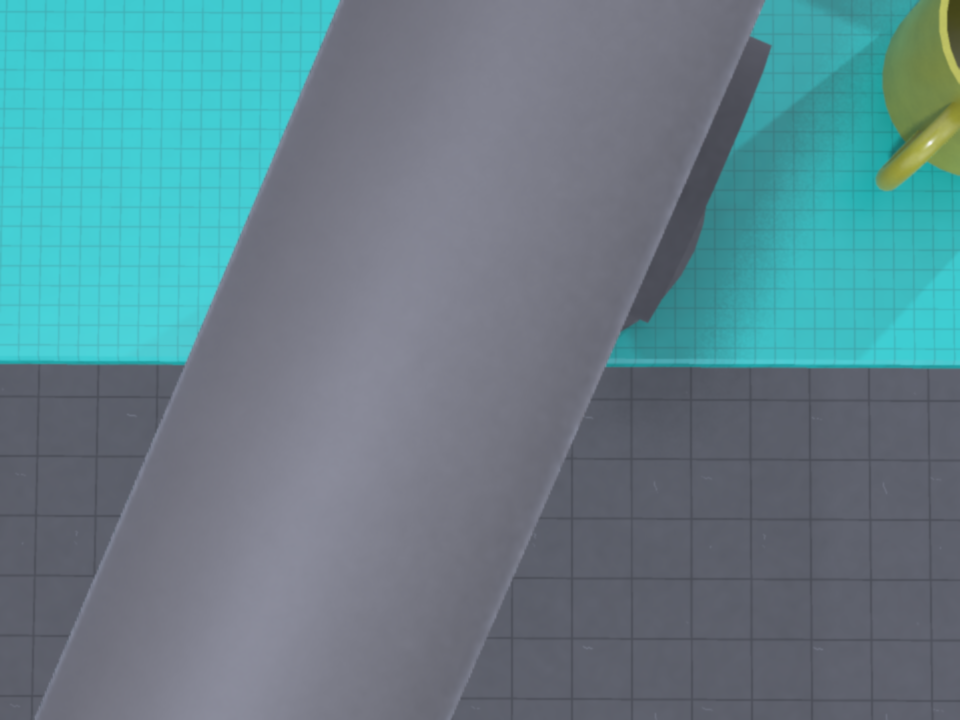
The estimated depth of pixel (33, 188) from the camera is 84.0 centimetres.
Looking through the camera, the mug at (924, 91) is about 77.8 centimetres away.
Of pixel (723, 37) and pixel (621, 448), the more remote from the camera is pixel (621, 448).
